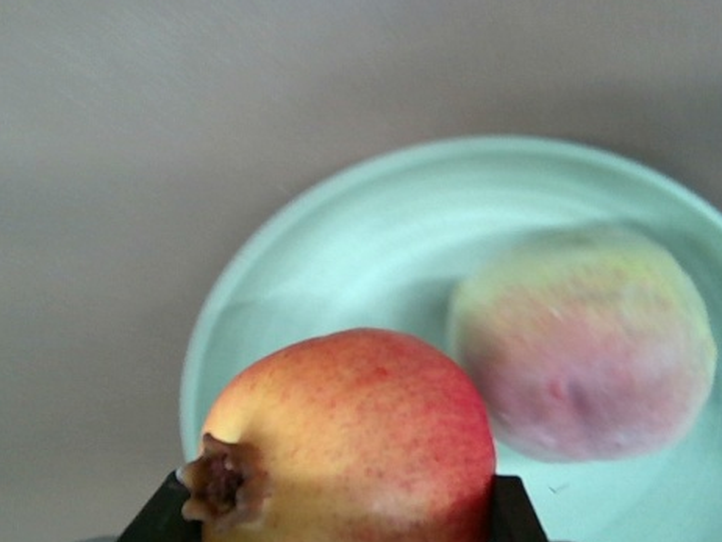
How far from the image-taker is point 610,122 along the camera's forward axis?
201 mm

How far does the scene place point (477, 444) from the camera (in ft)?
0.447

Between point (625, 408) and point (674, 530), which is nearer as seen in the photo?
point (625, 408)

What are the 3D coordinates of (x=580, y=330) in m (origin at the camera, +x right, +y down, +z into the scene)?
(0.061, 0.017, 0.166)

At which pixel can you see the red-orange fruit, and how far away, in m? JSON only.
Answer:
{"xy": [349, 478], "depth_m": 0.121}

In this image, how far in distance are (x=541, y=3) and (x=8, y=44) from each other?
189mm

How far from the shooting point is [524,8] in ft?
0.641

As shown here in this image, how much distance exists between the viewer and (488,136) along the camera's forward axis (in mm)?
209

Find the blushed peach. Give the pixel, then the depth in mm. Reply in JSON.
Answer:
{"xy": [585, 344], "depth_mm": 165}

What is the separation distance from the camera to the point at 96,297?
250mm

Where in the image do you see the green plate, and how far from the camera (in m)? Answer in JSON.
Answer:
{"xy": [253, 316], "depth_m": 0.226}

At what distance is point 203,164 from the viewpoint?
0.227 metres

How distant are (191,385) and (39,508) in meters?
0.124

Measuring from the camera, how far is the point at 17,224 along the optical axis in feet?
0.804

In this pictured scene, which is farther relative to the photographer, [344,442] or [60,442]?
[60,442]

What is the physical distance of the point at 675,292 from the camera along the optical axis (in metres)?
0.175

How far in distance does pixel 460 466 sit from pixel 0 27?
220 millimetres

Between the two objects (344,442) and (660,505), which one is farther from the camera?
(660,505)

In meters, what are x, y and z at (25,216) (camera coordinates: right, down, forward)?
(-0.132, -0.022, 0.244)

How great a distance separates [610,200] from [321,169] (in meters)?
0.101
